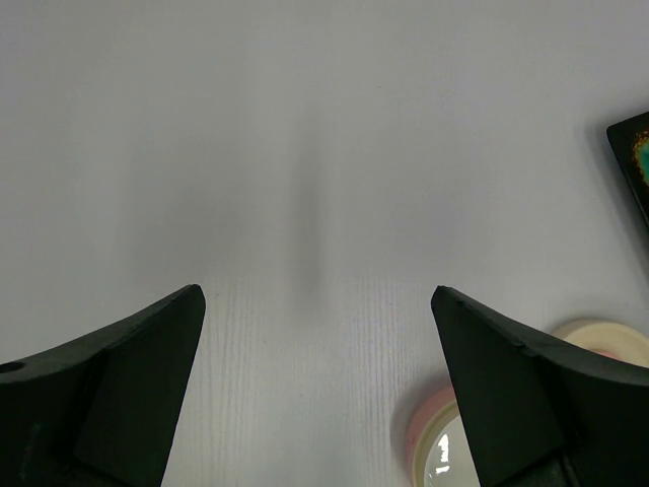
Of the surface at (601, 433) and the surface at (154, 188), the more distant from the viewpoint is the surface at (154, 188).
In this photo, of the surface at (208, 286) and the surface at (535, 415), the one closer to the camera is the surface at (535, 415).
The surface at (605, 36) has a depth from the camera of 37 cm.
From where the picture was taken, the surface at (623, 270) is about 35 cm away.
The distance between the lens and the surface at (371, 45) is 36 cm.
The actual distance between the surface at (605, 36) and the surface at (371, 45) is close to 22 cm.
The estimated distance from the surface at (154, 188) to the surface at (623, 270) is 42 cm.
